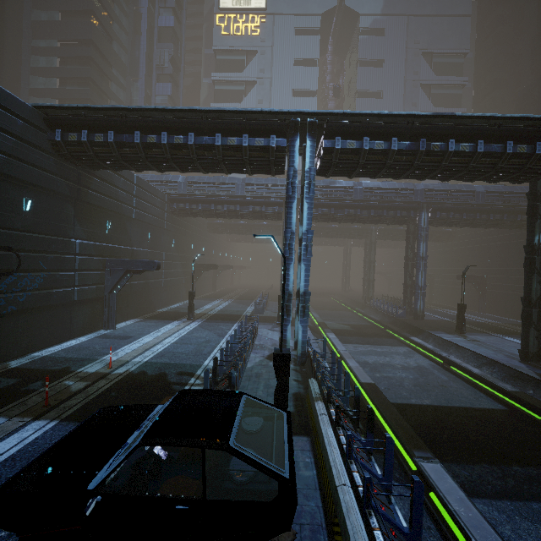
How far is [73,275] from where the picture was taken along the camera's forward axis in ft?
51.6

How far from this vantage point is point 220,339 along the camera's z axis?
17.5m

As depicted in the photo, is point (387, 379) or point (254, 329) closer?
point (387, 379)

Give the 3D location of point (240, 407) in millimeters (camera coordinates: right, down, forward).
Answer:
(-514, 2353, 4633)

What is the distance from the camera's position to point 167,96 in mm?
49062

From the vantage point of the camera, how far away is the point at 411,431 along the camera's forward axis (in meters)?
8.82

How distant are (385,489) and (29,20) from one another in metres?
61.2

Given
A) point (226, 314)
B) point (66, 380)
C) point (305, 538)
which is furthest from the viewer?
point (226, 314)

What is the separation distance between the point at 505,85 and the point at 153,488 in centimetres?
7681

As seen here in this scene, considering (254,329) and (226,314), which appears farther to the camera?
(226,314)

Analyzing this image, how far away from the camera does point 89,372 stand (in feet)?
37.9

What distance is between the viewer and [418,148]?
42.5ft

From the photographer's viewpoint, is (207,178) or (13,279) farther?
(207,178)

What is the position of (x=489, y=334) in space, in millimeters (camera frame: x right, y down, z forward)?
(18335, 5334, 22609)

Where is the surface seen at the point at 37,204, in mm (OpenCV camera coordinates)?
(-11623, -3312, 13500)

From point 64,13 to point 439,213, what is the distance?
183ft

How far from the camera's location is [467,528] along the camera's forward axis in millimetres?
5508

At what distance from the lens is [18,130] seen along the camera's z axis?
12.1m

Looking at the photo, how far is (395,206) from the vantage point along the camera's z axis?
27.5 metres

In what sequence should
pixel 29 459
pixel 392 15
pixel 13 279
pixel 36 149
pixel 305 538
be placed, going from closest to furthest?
pixel 305 538, pixel 29 459, pixel 13 279, pixel 36 149, pixel 392 15

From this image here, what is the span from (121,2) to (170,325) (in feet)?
180

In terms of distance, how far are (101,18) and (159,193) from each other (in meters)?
34.1

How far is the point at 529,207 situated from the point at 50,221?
2635 cm
